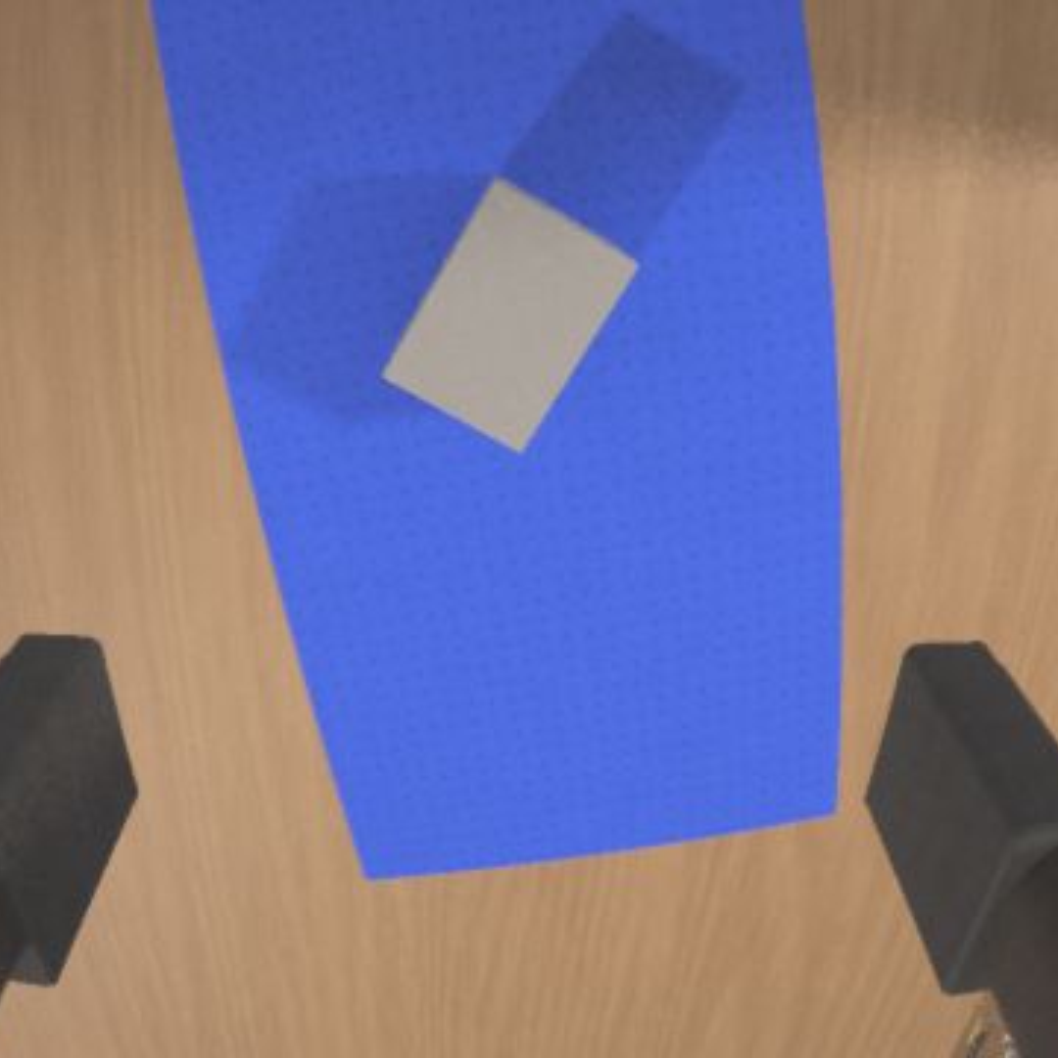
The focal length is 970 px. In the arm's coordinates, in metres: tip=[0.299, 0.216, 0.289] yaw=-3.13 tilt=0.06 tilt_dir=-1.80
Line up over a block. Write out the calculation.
Block: pixel (509, 315)
Spot straight below the gripper: (494, 309)
Error right in the image ≈ 0.005 m
Error up in the image ≈ -0.002 m
Image right, in the arm's axes = (cos(yaw), sin(yaw)) = (cos(-3.13), sin(-3.13)) = (-1.000, -0.012)
Image up, in the arm's axes = (-sin(yaw), cos(yaw)) = (0.012, -1.000)
Move = error right × image right + error up × image up = 0.005 × (-1.000, -0.012) + (-0.002) × (0.012, -1.000) = (-0.005, 0.002) m
Goal = tip + move = (0.299, 0.216) + (-0.005, 0.002) = (0.294, 0.218) m
Distance to move = √((-0.005)² + 0.002²) = 0.005 m
Lined up before moving (within 0.02 m)? 0.005 < 0.02, so yes
